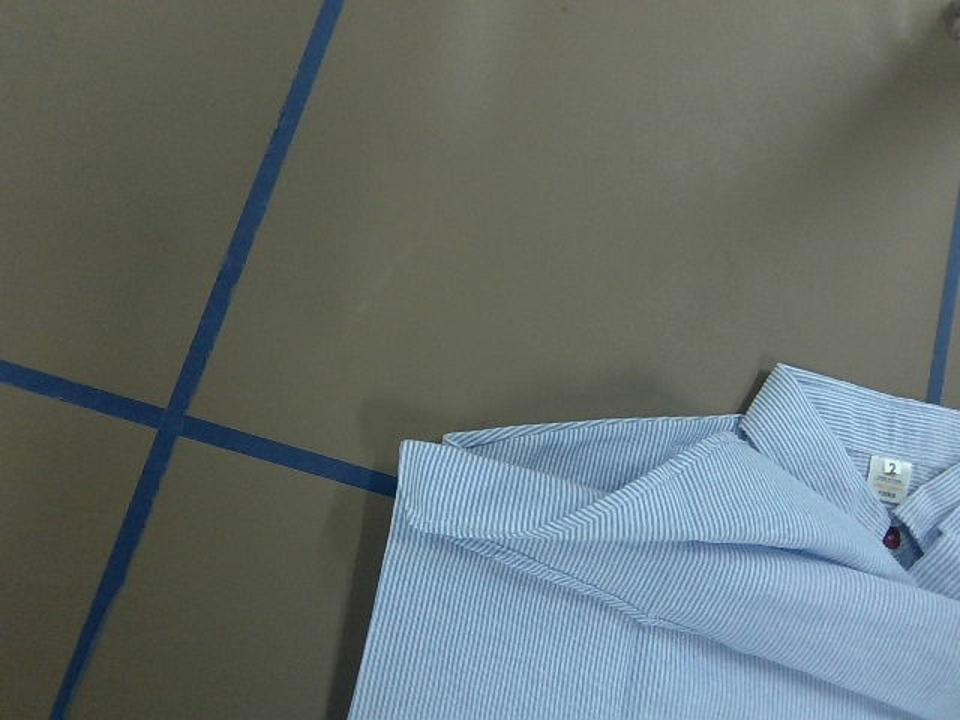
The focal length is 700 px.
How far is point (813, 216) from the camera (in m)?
0.408
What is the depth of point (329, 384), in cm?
33.9
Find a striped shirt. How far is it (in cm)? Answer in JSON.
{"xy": [605, 569], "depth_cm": 32.7}
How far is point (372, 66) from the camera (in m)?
0.367
